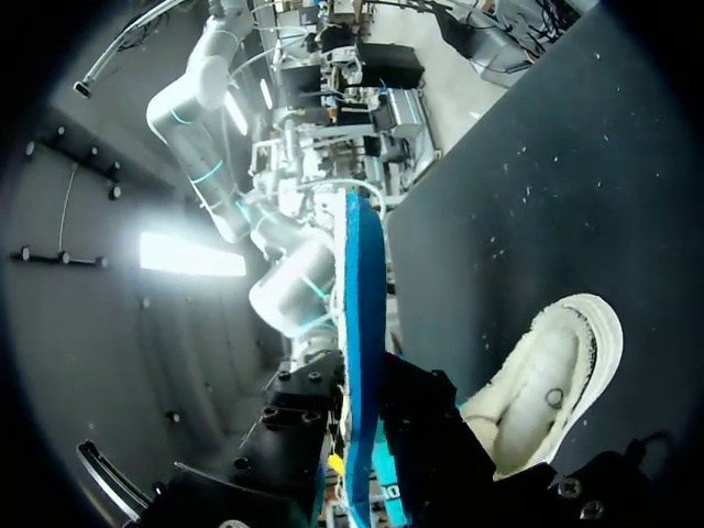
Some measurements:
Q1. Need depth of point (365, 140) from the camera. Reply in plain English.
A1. The z-distance from the camera to point (365, 140) is 86in.

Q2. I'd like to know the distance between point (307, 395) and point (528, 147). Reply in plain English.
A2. Point (307, 395) and point (528, 147) are 9in apart.

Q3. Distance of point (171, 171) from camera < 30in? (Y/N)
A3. N

